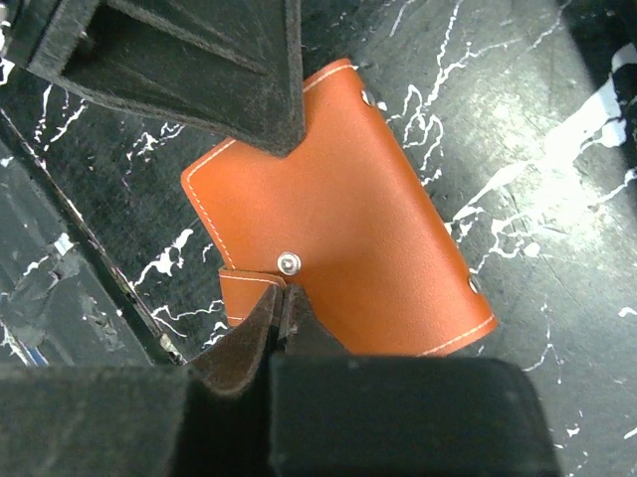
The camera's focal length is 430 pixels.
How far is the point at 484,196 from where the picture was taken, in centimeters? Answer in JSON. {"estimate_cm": 15.1}
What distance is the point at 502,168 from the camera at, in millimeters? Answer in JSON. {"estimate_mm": 148}
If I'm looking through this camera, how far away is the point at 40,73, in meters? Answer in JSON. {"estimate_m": 0.088}
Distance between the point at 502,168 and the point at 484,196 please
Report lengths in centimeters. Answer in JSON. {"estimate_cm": 1.1}
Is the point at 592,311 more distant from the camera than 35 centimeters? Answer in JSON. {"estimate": false}
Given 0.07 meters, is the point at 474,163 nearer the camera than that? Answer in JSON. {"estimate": false}
